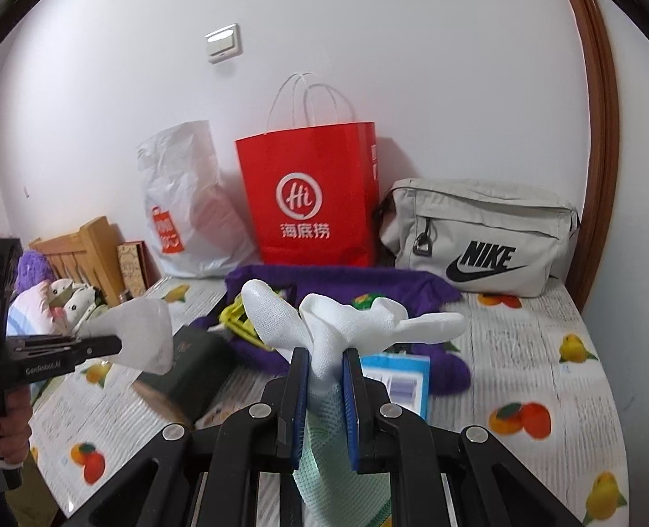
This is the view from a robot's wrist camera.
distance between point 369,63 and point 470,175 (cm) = 29.5
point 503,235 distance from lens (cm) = 38.1
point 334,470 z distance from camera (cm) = 8.9
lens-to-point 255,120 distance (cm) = 55.0
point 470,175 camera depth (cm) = 48.5
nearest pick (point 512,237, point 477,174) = point 512,237
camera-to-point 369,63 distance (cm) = 43.7
